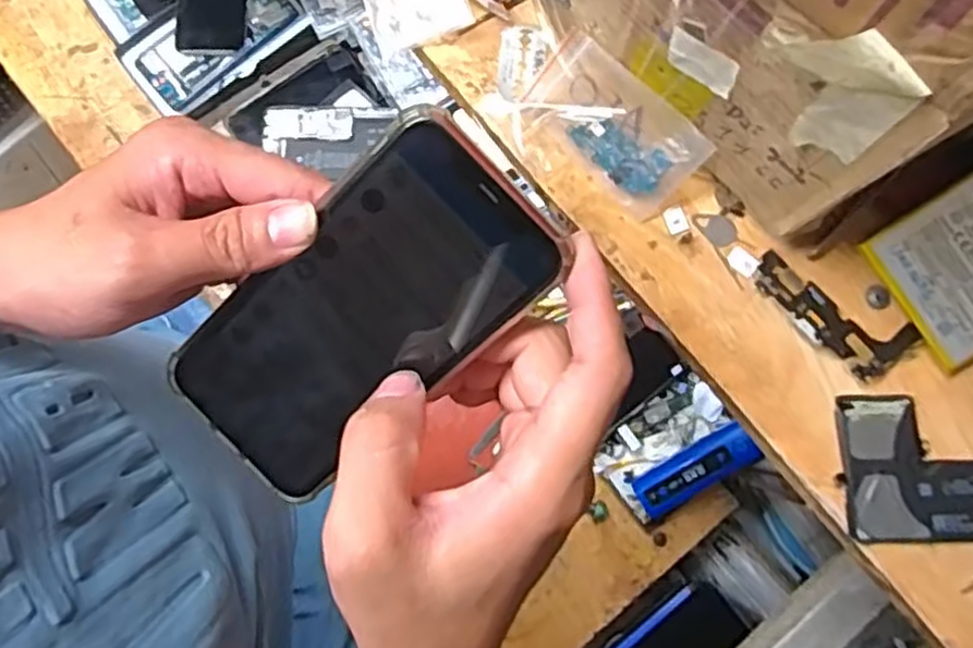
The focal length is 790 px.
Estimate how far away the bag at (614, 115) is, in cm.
35.5
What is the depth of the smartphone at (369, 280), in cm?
27.9
